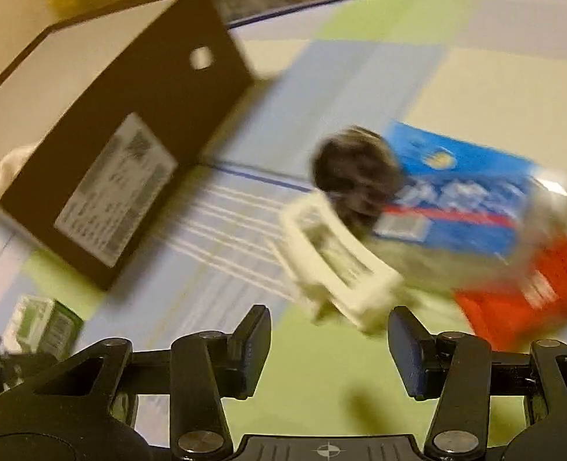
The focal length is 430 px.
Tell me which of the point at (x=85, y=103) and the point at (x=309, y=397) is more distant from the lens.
The point at (x=85, y=103).
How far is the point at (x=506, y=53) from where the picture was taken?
Approx. 0.300 m.
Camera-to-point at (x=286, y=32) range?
Approx. 0.446 m.
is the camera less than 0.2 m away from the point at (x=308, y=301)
Nope.
